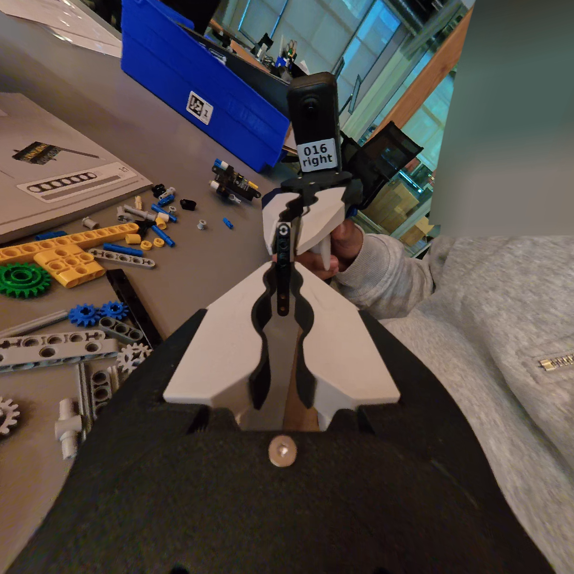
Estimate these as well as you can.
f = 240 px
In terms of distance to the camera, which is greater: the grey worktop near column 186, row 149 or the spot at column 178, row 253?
the grey worktop near column 186, row 149
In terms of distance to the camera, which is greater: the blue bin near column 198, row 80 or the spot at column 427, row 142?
the spot at column 427, row 142
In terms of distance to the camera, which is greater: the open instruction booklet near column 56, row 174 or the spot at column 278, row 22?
the spot at column 278, row 22
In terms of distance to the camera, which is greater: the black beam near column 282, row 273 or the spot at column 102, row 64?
the spot at column 102, row 64
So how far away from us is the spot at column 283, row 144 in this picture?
45.3 centimeters
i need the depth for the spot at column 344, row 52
472.1 centimeters
